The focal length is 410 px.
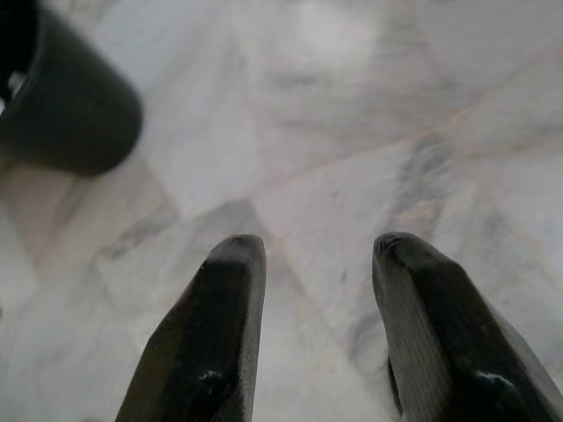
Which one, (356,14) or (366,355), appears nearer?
(366,355)

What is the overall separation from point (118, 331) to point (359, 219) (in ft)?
1.693

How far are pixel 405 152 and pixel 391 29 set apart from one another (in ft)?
0.869

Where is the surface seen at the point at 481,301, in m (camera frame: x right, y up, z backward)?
(0.033, -0.015, -0.065)

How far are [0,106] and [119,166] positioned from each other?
0.822 feet

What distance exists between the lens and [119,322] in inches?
31.41

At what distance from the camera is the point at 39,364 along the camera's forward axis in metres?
0.837

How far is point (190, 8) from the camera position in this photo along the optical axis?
0.850 meters

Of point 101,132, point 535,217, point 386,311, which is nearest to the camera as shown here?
point 386,311

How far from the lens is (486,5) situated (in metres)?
0.753

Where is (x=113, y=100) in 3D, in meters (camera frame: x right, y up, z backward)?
(-0.319, 0.210, -0.781)

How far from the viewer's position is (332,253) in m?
0.668

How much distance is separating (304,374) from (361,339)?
111mm

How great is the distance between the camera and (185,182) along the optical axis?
0.802 meters

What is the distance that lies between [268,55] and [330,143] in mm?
232

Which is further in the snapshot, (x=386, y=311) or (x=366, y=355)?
(x=366, y=355)

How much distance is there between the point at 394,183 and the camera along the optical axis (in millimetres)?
658

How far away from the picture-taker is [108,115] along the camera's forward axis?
2.537ft

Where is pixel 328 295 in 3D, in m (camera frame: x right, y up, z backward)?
(0.077, -0.138, -0.659)

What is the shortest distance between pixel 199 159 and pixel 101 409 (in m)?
0.523

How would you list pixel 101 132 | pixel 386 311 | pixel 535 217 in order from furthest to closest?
pixel 101 132 → pixel 535 217 → pixel 386 311

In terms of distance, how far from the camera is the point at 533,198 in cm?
59.7
